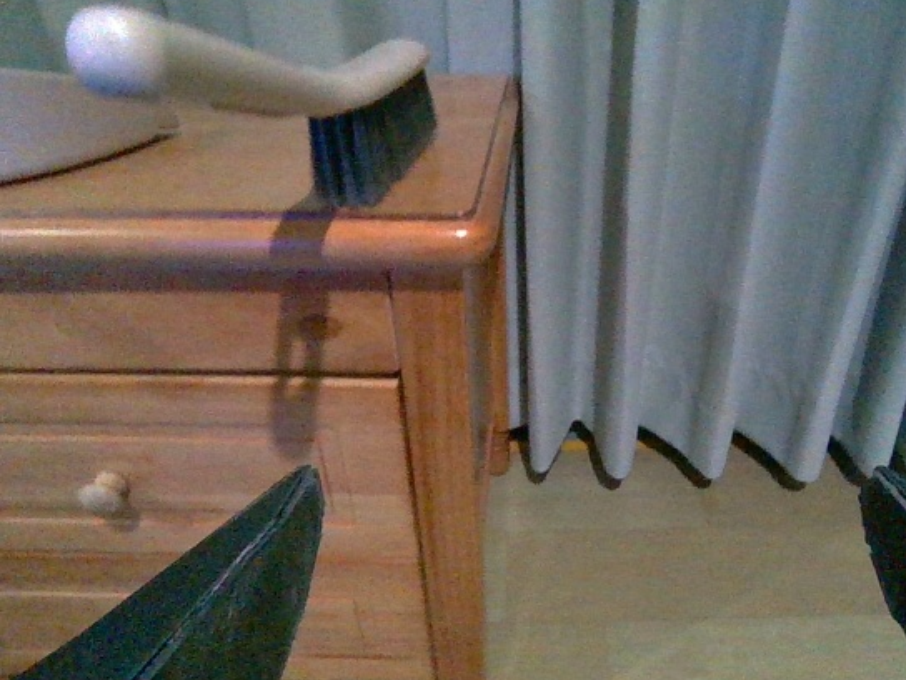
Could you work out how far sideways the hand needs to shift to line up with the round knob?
279 mm to the left
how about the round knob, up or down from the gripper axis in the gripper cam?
down
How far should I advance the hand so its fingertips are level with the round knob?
235 mm
